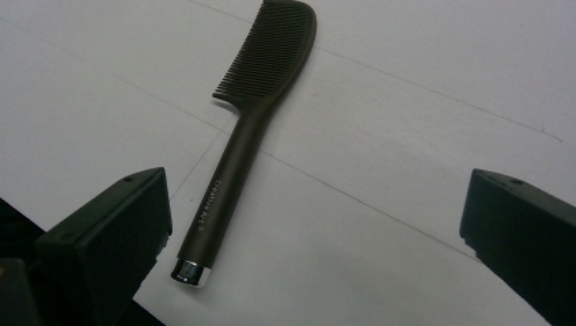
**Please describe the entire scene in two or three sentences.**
A dark comb with a curved back, a long handle and a shiny silver-coloured end cap rests on a white surface marked with thin lines. Light-coloured lettering reading "Creative Art" is printed on the handle. Two dark gripper jaws are visible at the lower left and right, on either side of the handle.

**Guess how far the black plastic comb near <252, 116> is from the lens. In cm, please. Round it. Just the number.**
19

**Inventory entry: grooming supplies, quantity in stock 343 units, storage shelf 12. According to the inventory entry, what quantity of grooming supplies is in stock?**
343 units

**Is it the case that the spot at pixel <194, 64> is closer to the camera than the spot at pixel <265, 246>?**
no

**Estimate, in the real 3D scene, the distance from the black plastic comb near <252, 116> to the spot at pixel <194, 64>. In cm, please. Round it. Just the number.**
8

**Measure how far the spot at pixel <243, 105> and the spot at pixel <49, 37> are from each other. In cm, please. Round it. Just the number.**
19

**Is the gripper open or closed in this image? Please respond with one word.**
Open

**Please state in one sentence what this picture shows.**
The picture shows a dark comb with a long handle lying on a white surface between the two jaws of a gripper.

